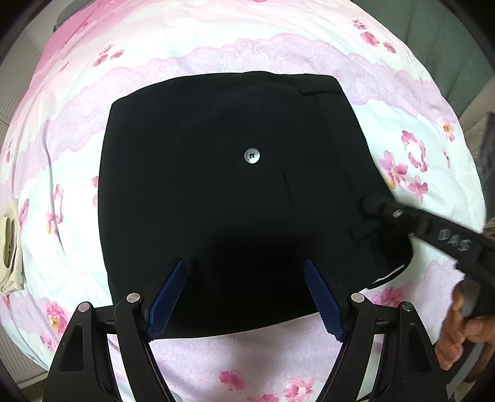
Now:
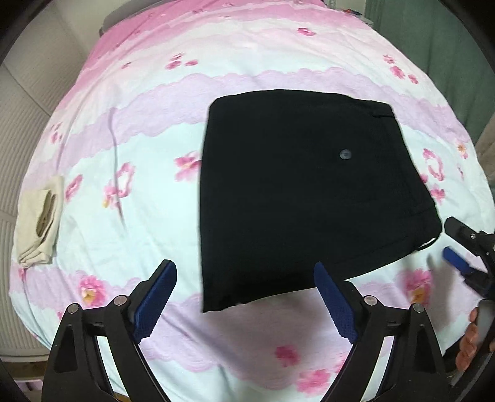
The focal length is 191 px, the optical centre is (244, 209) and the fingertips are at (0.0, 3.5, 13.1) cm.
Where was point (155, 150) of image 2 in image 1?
[78, 168]
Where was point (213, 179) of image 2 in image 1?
[108, 200]
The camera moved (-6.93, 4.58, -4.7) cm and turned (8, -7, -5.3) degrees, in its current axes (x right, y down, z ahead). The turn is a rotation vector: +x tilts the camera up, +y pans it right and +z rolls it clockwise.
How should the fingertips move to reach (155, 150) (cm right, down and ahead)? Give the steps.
In image 1: (78, 168)
Lens distortion: too large to triangulate
Depth by eye ≈ 28.1 cm
Right of the camera ≈ -14.8 cm
Down from the camera ≈ -9.8 cm
Offset = (right, down, depth) - fingertips = (-14.8, -9.8, 28.1) - (0.0, 3.5, 13.1) = (-14.8, -13.3, 15.0) cm
Is that point where the fingertips would close? no
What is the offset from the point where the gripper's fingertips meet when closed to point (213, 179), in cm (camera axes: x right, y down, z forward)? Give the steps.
In image 1: (108, 200)
Lens distortion: too large to triangulate
Depth by eye ≈ 23.9 cm
Right of the camera ≈ -4.0 cm
Down from the camera ≈ -3.9 cm
Offset = (right, down, depth) - fingertips = (-4.0, -3.9, 23.9) - (0.0, 3.5, 13.1) = (-4.0, -7.4, 10.8) cm
Is that point where the fingertips would close? no
